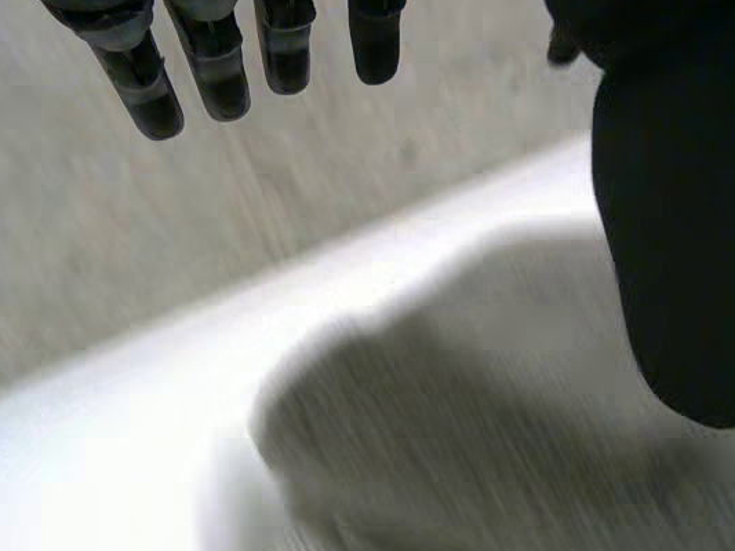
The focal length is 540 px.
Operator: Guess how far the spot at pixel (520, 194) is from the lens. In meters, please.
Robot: That's 0.602 meters.
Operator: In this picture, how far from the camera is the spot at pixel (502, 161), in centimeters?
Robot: It's roughly 78.2 centimeters from the lens.
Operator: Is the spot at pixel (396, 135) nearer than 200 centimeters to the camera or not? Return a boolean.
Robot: true
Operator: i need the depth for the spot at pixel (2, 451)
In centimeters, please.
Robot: Its depth is about 44.1 centimeters.
